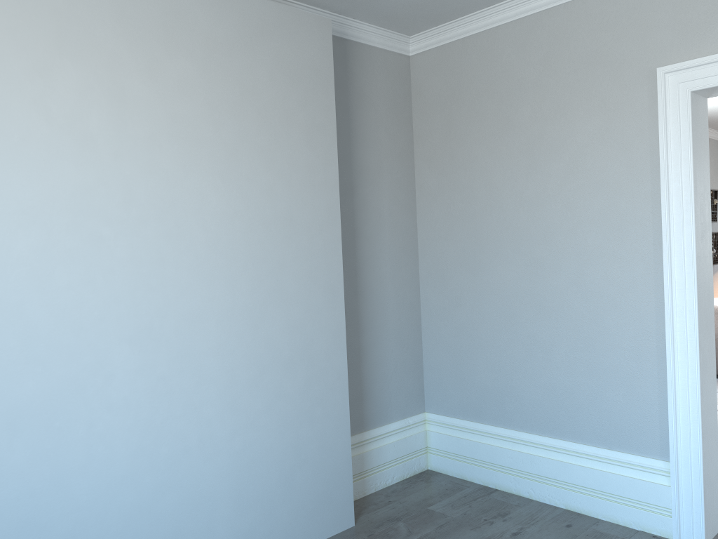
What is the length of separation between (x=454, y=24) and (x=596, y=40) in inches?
34.4

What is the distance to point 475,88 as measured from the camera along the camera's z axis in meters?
3.64

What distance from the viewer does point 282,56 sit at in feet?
9.65

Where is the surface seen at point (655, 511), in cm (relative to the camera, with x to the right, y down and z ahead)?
(142, 118, 297)

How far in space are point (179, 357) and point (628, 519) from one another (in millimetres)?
2301

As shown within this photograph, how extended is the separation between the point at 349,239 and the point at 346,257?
110mm

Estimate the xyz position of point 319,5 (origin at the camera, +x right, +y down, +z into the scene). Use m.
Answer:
(-0.21, -1.39, 3.33)

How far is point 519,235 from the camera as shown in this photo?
3.48 meters

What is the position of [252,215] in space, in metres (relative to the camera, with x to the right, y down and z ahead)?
(-0.48, -0.22, 2.81)

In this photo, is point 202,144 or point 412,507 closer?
point 202,144

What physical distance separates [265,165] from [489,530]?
6.87 feet

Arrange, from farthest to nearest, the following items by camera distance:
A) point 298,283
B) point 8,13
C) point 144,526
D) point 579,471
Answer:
point 579,471, point 298,283, point 144,526, point 8,13

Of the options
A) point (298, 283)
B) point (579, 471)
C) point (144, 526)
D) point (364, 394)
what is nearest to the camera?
point (144, 526)

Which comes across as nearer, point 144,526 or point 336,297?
point 144,526

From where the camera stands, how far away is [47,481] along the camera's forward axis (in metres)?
2.20

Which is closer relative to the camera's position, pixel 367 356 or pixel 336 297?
pixel 336 297

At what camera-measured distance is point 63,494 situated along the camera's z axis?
7.35 ft

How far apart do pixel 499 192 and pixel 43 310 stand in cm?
242

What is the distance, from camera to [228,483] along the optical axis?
8.89 ft

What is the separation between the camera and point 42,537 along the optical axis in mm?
2189

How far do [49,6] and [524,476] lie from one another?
10.5ft

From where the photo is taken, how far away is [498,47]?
3.52m

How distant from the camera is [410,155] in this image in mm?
3984
